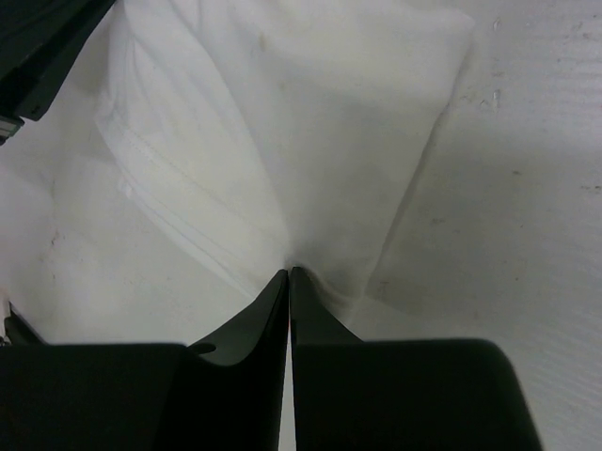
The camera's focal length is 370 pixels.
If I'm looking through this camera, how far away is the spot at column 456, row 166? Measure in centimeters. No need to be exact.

11

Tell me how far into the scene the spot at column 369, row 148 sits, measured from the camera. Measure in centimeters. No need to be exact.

13

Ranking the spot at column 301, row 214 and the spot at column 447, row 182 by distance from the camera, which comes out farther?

spot at column 301, row 214

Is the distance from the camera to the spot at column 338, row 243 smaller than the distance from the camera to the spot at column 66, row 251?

Yes.

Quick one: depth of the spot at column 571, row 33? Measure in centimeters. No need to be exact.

9

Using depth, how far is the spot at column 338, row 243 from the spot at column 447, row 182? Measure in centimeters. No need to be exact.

5

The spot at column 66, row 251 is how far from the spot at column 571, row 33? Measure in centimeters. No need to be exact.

34

